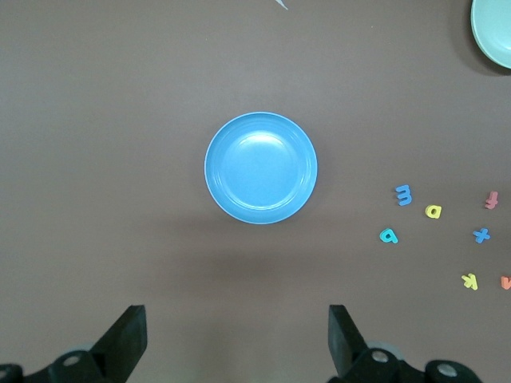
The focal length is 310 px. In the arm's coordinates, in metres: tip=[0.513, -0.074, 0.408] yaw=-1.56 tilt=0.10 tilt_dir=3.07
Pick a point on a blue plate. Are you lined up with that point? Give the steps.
Blue plate: pixel (261, 163)
Going straight down, the gripper lands at: (254, 186)
Error right in the picture ≈ 0.013 m
Error up in the picture ≈ 0.042 m
Picture right, in the arm's axes = (cos(yaw), sin(yaw)) = (cos(-1.56), sin(-1.56)) = (0.011, -1.000)
Picture up, in the arm's axes = (-sin(yaw), cos(yaw)) = (1.000, 0.011)
Move = error right × picture right + error up × picture up = 0.013 × (0.011, -1.000) + 0.042 × (1.000, 0.011) = (0.042, -0.013) m
Target = tip + move = (0.513, -0.074) + (0.042, -0.013) = (0.555, -0.087) m
Length of the move = √(0.042² + (-0.013)²) = 0.044 m
Lined up (within 0.02 m)? 0.044 ≥ 0.02, so no
